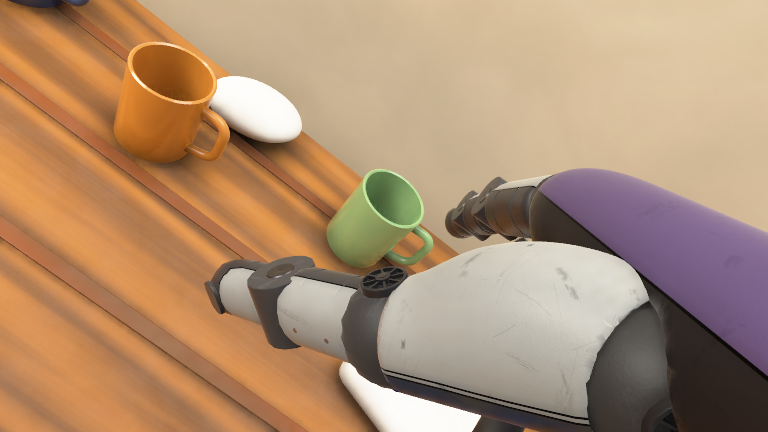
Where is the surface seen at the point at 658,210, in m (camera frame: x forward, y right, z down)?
(0.138, 0.075, -0.002)

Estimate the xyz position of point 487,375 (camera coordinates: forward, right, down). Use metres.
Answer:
(0.132, 0.027, 0.042)

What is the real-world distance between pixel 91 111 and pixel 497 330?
0.567 meters

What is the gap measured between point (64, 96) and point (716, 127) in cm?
89.7

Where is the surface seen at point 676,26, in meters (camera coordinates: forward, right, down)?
(0.727, 0.422, -0.273)

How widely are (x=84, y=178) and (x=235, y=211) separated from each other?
15.3 cm

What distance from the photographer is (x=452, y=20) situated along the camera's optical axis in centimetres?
83.1

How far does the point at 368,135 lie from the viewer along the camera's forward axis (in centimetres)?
101.9

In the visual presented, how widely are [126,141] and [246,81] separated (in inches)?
7.01

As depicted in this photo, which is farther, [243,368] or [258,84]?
[258,84]

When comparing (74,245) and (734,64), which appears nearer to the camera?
(74,245)

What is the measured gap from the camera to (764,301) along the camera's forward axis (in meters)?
0.094

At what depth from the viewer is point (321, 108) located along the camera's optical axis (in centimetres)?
102.0

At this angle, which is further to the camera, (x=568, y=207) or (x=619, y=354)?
(x=568, y=207)

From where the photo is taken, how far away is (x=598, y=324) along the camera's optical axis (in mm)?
117

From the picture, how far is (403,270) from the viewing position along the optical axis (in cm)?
17.3

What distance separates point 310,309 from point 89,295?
0.346 meters

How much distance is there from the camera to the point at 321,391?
511 mm

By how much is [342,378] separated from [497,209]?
12.73 inches

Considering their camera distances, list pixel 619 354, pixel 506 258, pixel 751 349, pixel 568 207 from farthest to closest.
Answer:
pixel 568 207 > pixel 506 258 > pixel 619 354 > pixel 751 349

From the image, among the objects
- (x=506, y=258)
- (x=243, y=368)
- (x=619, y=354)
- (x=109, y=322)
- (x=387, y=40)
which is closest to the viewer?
(x=619, y=354)

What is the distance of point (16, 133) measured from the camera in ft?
1.618

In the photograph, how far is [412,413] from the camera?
1.681 feet
